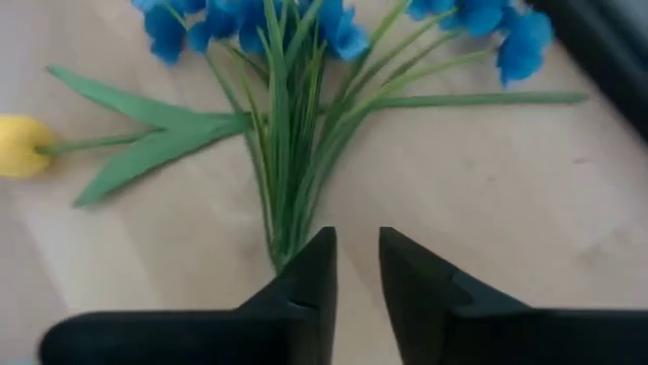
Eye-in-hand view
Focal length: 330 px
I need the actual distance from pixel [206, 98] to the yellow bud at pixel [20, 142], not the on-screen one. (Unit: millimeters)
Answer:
92 millimeters.
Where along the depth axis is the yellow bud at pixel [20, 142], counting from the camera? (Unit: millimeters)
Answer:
162 millimeters.
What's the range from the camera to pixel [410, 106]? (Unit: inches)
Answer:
7.0 inches.
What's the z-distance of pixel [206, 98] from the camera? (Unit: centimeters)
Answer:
18.7 centimeters.
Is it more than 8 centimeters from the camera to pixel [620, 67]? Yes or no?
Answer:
Yes.
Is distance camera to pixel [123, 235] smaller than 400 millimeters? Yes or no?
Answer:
Yes.
